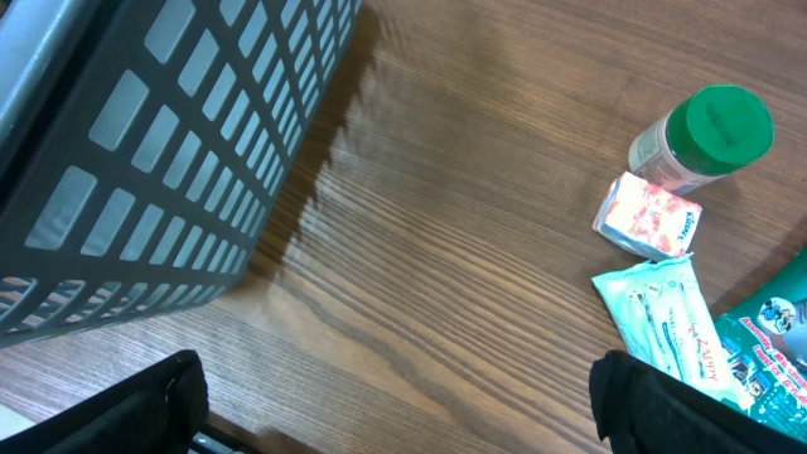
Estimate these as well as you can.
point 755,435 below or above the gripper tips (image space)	Below.
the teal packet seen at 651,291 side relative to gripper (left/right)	Right.
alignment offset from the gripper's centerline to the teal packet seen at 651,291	0.201 m right, then 0.119 m down.
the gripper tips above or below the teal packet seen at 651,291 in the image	Below.
